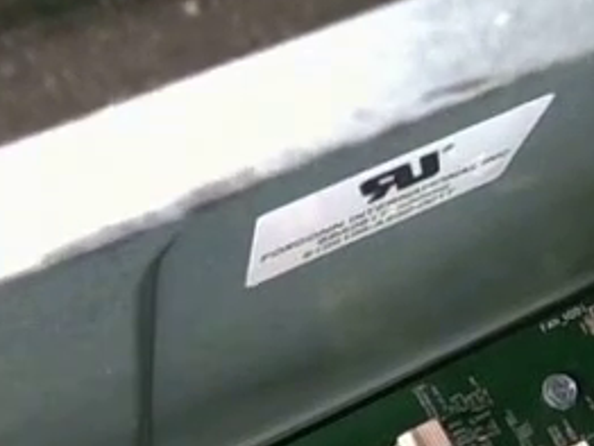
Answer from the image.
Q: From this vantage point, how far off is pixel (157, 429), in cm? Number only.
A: 12.1
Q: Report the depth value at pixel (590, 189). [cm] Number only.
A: 12.5
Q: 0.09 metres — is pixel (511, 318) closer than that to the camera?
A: no
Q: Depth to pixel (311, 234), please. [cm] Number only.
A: 8.3
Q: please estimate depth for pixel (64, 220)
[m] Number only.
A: 0.034
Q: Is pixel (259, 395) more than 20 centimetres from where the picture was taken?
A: no
